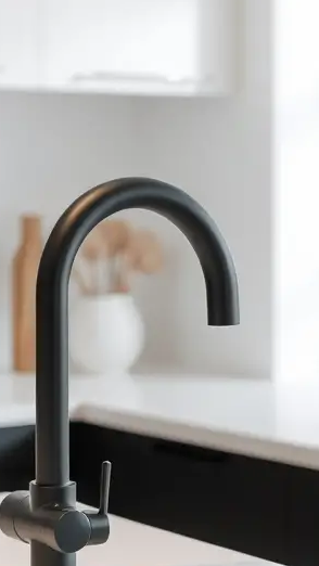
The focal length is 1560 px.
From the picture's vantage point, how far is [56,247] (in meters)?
1.45

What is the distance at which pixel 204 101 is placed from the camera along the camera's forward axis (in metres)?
3.96

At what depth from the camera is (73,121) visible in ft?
13.4

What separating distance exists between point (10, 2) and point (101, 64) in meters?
0.27

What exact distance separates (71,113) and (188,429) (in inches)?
52.6

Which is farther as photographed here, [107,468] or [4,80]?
[4,80]

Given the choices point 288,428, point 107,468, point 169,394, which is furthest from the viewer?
point 169,394

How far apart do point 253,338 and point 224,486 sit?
90cm

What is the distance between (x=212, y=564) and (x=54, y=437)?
27 cm

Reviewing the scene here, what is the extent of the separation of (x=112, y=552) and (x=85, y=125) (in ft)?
8.21

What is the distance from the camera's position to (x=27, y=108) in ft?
13.2

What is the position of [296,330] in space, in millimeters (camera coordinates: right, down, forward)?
(338, 116, 3830)

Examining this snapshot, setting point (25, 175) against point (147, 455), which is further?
point (25, 175)

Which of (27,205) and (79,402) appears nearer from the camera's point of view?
(79,402)

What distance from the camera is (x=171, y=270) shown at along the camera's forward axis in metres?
4.13

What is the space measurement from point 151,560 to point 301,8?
7.74 feet

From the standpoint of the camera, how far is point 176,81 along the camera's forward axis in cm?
373

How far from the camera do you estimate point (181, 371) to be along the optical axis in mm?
3955

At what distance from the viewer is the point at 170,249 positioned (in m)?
4.12

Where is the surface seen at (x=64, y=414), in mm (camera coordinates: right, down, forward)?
(-91, 127, 1496)

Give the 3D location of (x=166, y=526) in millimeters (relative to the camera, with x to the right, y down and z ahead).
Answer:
(14, 489, 3122)

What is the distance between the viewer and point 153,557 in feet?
5.56

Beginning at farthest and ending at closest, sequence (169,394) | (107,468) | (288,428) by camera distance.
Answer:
1. (169,394)
2. (288,428)
3. (107,468)
